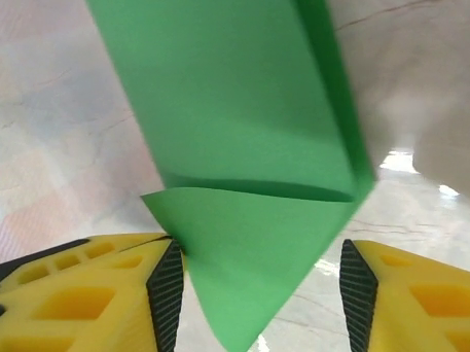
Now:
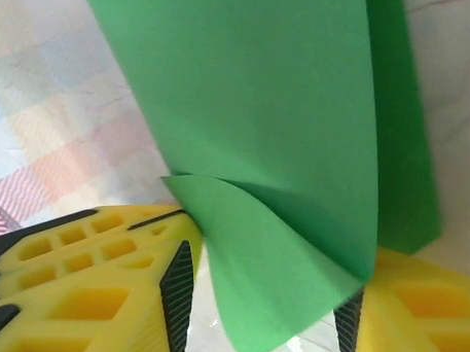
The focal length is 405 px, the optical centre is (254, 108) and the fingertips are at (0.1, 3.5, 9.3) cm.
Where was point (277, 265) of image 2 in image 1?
[259, 240]
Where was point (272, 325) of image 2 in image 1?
[263, 295]
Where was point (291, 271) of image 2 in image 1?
[277, 233]
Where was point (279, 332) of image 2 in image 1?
[272, 297]
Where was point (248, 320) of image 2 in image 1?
[235, 306]
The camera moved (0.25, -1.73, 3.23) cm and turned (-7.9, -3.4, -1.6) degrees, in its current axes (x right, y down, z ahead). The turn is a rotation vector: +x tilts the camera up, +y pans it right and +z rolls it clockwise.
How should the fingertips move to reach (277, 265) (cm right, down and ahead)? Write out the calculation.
Same point in image 1: (259, 240)
Lens distortion: small
Without the rotation = (259, 240) rotated by (7.9, 3.4, 1.6) degrees = (280, 181)
Parallax in y = 181 − 265 = -84 px
Pixels from centre = 181 − 108 = 73 px
Depth = (focal length × move down − pixels from centre × move ahead) ÷ parallax = (405 × (-1.73) − 73 × 3.23) ÷ (-84) = (-700.65 − 235.79) ÷ (-84) = -936.44 ÷ (-84) = 11.1 cm
Right of the camera = (x − centre x) × depth ÷ focal length = (277 − 254) × 11.1 ÷ 405 = 0.6 cm
Down from the camera = (y − centre y) × depth ÷ focal length = (265 − 108) × 11.1 ÷ 405 = 4.3 cm
Offset = (right, down, depth) − fingertips = (0.6, 4.3, 11.1) − (0.1, 3.5, 9.3) = (0.5, 0.8, 1.8) cm
Would closing now pinch that exact spot? maybe
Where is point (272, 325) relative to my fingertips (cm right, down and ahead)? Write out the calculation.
Same point in image 1: (263, 295)
Lens distortion: small
Without the rotation = (263, 295) rotated by (7.9, 3.4, 1.6) degrees = (282, 232)
Parallax in y = 232 − 325 = -93 px
Pixels from centre = 232 − 108 = 124 px
Depth = (focal length × move down − pixels from centre × move ahead) ÷ parallax = (405 × (-1.73) − 124 × 3.23) ÷ (-93) = (-700.65 − 400.52) ÷ (-93) = -1101.17 ÷ (-93) = 11.8 cm
Right of the camera = (x − centre x) × depth ÷ focal length = (272 − 254) × 11.8 ÷ 405 = 0.5 cm
Down from the camera = (y − centre y) × depth ÷ focal length = (325 − 108) × 11.8 ÷ 405 = 6.3 cm
Offset = (right, down, depth) − fingertips = (0.5, 6.3, 11.8) − (0.1, 3.5, 9.3) = (0.4, 2.8, 2.5) cm
Would closing now pinch that exact spot? no
